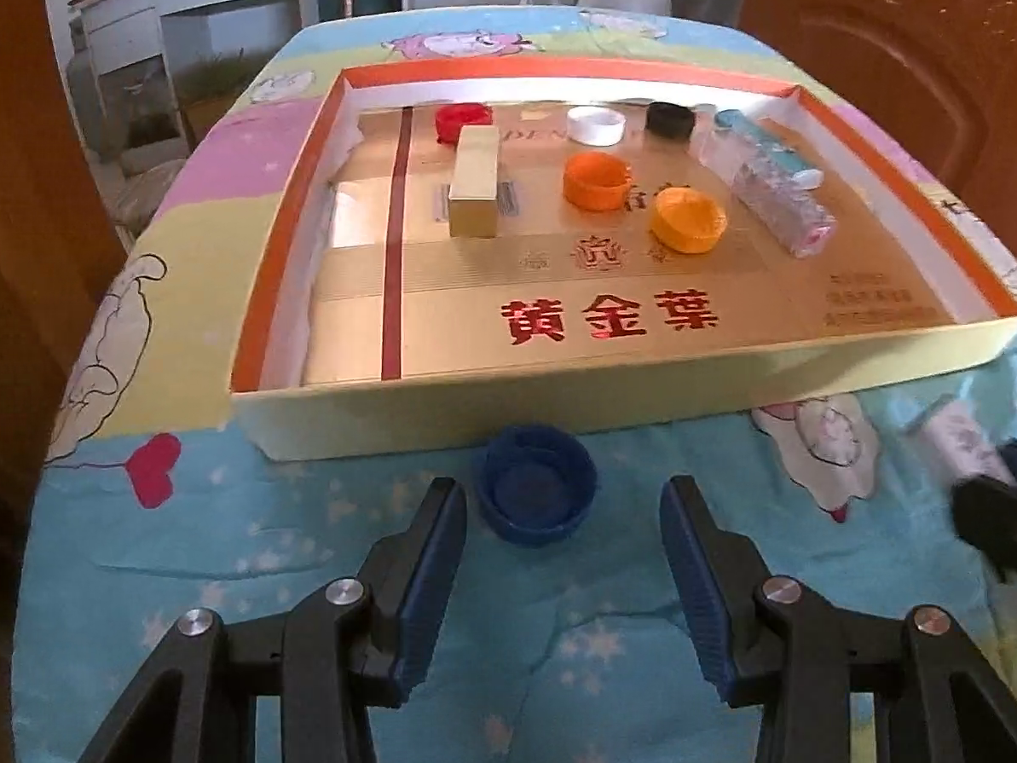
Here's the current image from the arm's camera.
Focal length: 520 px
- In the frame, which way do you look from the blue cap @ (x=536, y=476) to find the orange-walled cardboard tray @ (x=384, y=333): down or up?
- up
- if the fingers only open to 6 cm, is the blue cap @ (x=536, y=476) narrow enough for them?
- yep
